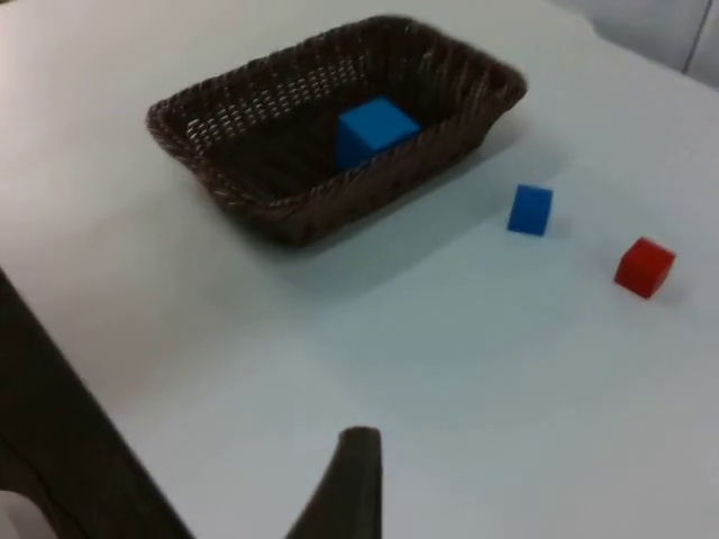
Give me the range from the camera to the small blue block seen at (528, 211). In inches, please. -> approx. 21.7 inches
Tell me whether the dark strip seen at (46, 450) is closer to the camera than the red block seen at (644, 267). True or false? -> false
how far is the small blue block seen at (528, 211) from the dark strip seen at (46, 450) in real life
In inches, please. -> approx. 40.4 inches
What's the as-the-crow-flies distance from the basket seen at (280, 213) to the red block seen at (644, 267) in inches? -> approx. 10.6 inches
